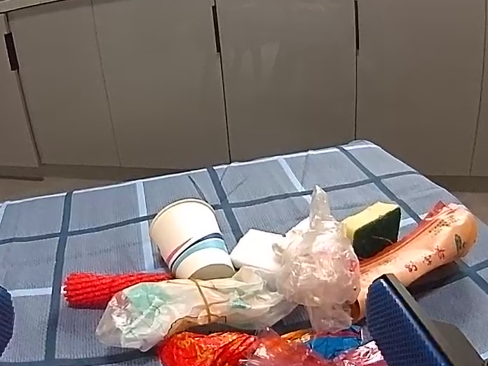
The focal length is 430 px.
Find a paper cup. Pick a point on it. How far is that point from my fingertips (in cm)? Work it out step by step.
Where the fingertips would meet: at (184, 273), depth ≈ 13.1 cm
Paper cup: at (188, 240), depth ≈ 39.8 cm
Forward = object depth − fingertip depth = 39.8 − 13.1 = 26.7 cm
Right of the fingertips ≈ 0.3 cm
Down from the fingertips ≈ 3.9 cm
Total distance = √(forward² + right² + down²) = √(26.7² + 0.3² + 3.9²) = 27.0 cm
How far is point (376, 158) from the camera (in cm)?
60.4
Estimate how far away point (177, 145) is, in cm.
153.1
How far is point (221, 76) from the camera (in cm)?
136.8
